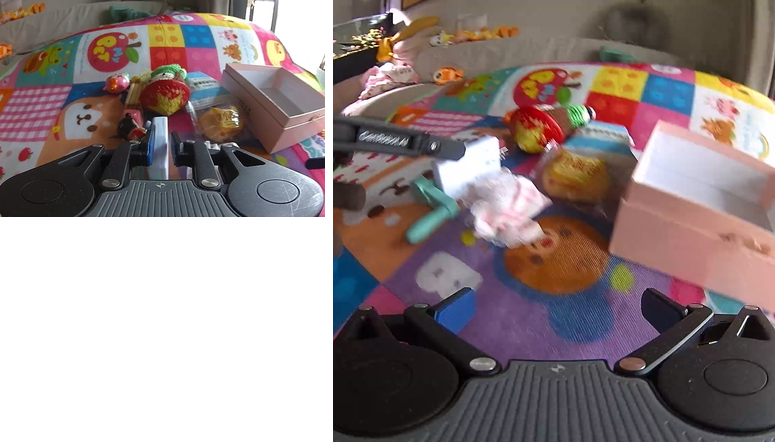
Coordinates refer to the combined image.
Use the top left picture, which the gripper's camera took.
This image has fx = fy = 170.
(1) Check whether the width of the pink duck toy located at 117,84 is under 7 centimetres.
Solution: yes
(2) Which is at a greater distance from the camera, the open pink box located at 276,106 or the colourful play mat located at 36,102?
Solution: the colourful play mat
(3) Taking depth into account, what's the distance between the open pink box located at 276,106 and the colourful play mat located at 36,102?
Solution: about 46.5 centimetres
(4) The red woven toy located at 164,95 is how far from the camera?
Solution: about 24.0 centimetres
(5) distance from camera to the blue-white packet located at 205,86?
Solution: about 29.4 centimetres
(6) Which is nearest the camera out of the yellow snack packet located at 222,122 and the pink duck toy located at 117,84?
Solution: the yellow snack packet
